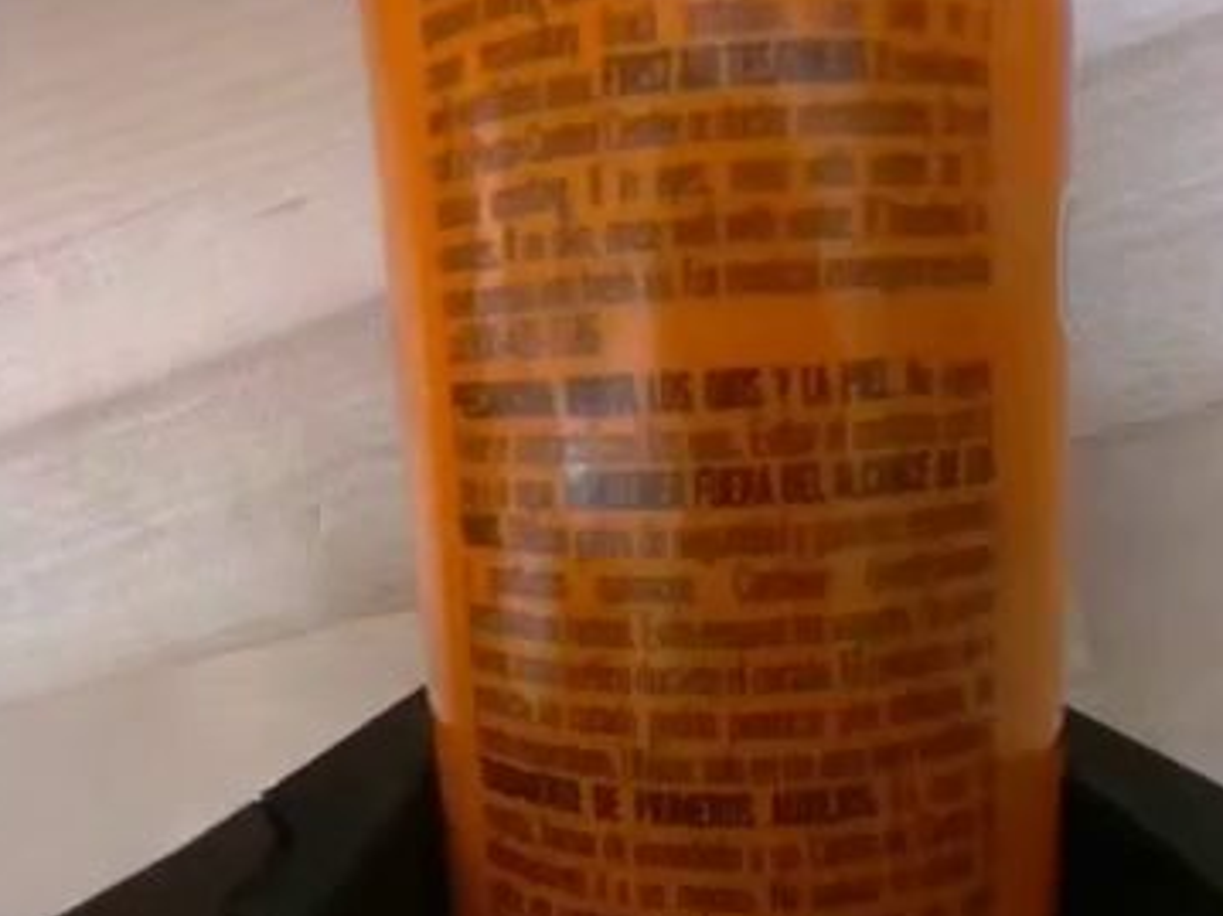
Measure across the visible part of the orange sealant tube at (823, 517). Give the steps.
Real size ≈ 4.2 cm
Opposite edges: (417, 517), (1057, 517)
Size in the image = 1057 - 417 = 640 px
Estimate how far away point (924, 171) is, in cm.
6.2
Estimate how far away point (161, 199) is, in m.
0.102
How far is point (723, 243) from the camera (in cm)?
6.1
